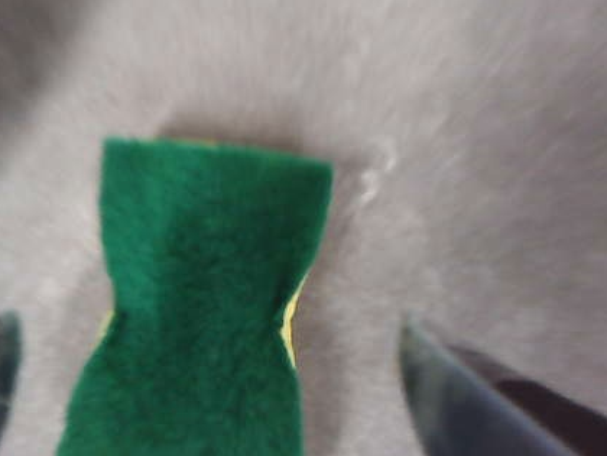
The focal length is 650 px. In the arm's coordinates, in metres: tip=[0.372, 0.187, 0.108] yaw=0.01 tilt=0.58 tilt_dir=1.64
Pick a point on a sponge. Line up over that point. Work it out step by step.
Sponge: at (185, 413)
Where the gripper would land: (221, 352)
Offset right in the picture ≈ -0.009 m
Offset up in the picture ≈ -0.017 m
Picture right, in the arm's axes = (cos(yaw), sin(yaw)) = (cos(0.01), sin(0.01)) = (1.000, 0.010)
Picture up, in the arm's axes = (-sin(yaw), cos(yaw)) = (-0.010, 1.000)
Move = offset right × picture right + offset up × picture up = -0.009 × (1.000, 0.010) + (-0.017) × (-0.010, 1.000) = (-0.009, -0.017) m
New position = tip + move = (0.372, 0.187) + (-0.009, -0.017) = (0.363, 0.170) m
Length of the move = √((-0.009)² + (-0.017)²) = 0.019 m
Lined up already (within 0.02 m)? 0.019 < 0.02, so yes
